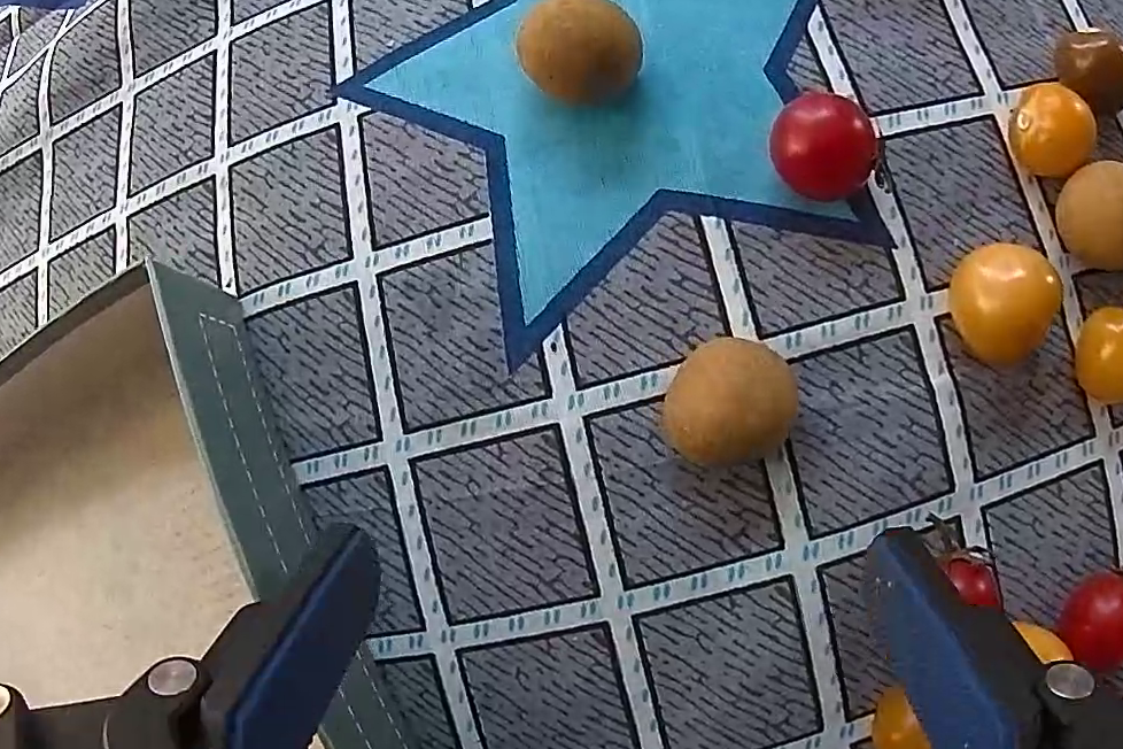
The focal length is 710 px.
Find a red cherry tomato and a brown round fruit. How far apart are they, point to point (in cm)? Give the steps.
Red cherry tomato: at (823, 139), depth ≈ 13.5 cm
Brown round fruit: at (727, 409), depth ≈ 12.7 cm
Difference in the image plane ≈ 5.7 cm
Depth difference = 13.5 - 12.7 = 0.8 cm
Total distance = sqrt(difference in the image plane^2 + depth difference^2) = sqrt(5.7^2 + 0.8^2) = 5.8 cm
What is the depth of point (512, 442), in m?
0.148
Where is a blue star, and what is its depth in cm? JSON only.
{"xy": [581, 180], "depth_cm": 15.7}
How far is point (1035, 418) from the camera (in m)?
0.139
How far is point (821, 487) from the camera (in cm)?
14.1
